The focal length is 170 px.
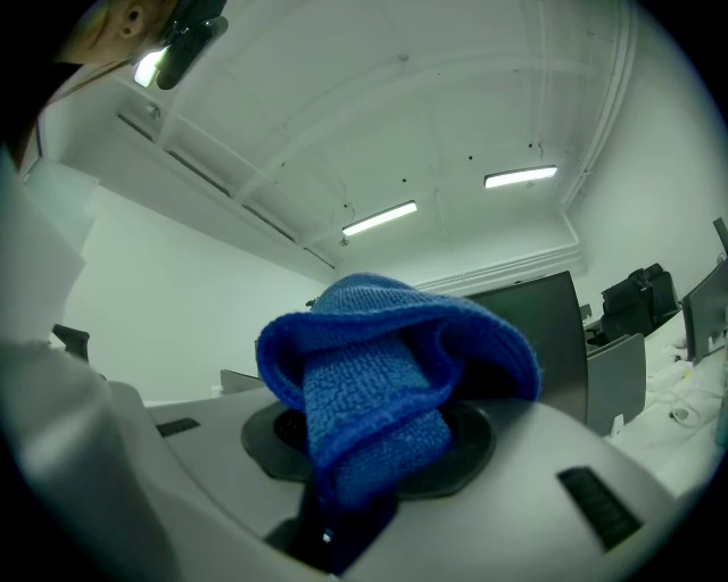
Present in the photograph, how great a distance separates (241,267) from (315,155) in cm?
186.0

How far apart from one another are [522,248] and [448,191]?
169.5 centimetres

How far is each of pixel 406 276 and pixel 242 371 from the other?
10.610 feet

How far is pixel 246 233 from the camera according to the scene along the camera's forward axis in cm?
245.0

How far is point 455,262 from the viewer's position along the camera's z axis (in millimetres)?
3073

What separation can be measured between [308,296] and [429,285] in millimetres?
2268

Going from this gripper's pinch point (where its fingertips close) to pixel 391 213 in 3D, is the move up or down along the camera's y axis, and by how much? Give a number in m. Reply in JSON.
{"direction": "up", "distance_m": 1.121}

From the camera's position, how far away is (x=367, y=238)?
362.2cm

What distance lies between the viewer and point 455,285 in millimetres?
2962

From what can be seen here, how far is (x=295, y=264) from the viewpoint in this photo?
331.9 centimetres

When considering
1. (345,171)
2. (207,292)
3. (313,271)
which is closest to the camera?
(207,292)

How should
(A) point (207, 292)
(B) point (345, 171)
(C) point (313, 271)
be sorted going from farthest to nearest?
(C) point (313, 271) → (B) point (345, 171) → (A) point (207, 292)

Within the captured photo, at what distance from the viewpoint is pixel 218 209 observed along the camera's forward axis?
203.0 cm

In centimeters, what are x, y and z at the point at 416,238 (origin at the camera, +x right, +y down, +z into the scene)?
(105.6, -108.5, 355.5)

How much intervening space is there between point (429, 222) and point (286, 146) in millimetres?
2736

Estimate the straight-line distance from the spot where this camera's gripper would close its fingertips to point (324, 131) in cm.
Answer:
241.0

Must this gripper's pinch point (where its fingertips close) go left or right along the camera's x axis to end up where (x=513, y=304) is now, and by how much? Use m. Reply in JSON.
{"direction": "right", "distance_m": 0.262}

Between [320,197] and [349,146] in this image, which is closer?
[349,146]

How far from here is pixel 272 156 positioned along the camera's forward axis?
179.3 cm

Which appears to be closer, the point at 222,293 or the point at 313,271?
the point at 222,293

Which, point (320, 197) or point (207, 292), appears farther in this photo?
point (320, 197)

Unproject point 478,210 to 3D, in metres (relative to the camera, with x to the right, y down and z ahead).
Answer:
(2.146, -1.510, 2.850)

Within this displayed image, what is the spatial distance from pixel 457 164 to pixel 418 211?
106.9 centimetres

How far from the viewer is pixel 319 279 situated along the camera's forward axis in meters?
3.867

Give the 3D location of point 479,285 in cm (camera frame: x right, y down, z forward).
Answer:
(209.1, -4.7, 290.3)

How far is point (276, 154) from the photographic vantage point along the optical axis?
5.699 feet

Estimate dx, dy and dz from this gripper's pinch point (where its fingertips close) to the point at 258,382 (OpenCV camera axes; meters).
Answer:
(-0.534, 0.415, 0.601)
